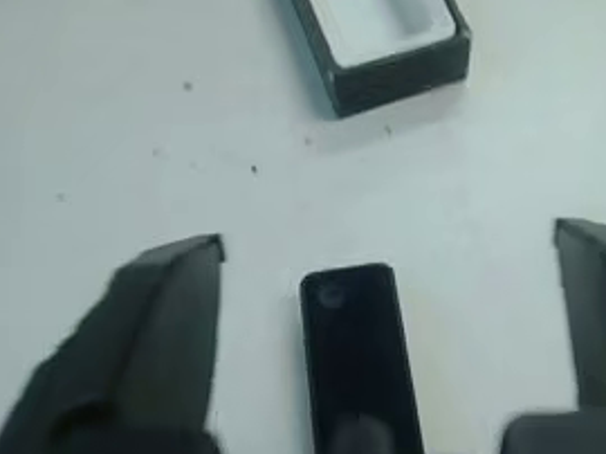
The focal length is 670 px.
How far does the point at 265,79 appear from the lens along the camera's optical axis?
0.246 metres

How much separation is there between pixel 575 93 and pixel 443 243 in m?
0.075

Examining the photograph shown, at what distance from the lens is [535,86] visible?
0.229m

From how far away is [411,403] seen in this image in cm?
16.9

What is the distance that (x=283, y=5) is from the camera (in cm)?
26.2

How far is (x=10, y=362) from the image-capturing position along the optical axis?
0.684ft

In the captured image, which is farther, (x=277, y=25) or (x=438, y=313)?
(x=277, y=25)

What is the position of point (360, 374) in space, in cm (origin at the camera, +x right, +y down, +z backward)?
(1.5, 3.9, -17.4)

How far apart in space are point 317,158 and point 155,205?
56 millimetres

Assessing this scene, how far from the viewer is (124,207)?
0.751ft

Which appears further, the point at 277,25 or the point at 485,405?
the point at 277,25

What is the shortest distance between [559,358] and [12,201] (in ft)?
0.602

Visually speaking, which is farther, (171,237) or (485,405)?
(171,237)

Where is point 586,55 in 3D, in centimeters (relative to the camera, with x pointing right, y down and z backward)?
(10.2, -6.2, -23.3)

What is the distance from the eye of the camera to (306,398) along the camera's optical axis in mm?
190

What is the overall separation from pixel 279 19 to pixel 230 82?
0.033 meters

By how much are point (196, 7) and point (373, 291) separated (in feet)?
0.470

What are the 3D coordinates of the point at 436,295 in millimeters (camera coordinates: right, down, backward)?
(40, 21, -198)

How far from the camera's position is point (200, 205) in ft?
0.739

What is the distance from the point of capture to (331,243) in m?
0.212
